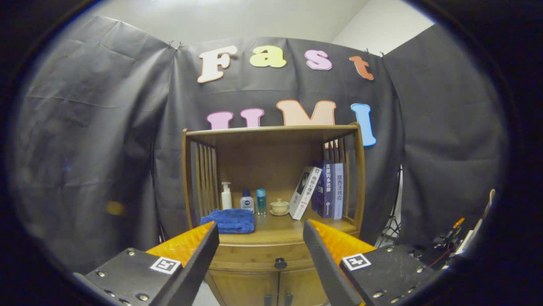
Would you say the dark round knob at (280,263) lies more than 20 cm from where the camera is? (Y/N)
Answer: Y
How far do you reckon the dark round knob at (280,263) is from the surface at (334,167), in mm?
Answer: about 429 mm
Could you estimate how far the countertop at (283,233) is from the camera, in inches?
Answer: about 19.6 in
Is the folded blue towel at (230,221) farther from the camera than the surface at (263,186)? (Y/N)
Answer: N
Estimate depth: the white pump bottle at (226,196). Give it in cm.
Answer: about 69.4 cm
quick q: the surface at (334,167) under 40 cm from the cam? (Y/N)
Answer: N
